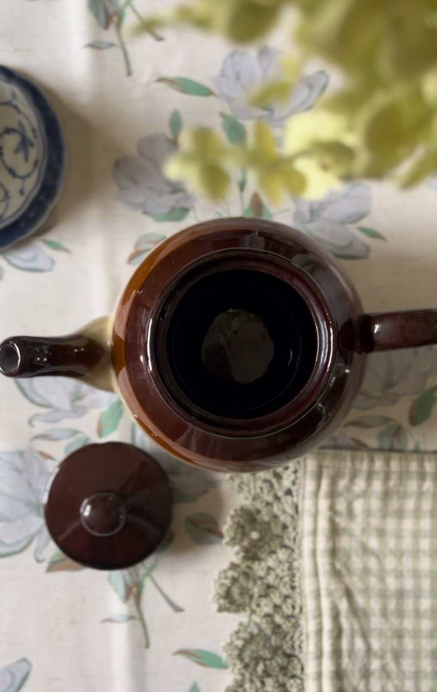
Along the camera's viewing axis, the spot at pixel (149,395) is four hundred eighty-two millimetres out.
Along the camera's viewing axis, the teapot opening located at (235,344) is four hundred ninety-six millimetres out.
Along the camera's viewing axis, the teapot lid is five hundred sixty-nine millimetres out.
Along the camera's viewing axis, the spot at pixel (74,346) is four hundred ninety-four millimetres out.
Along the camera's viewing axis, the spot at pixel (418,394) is six hundred fifteen millimetres out.
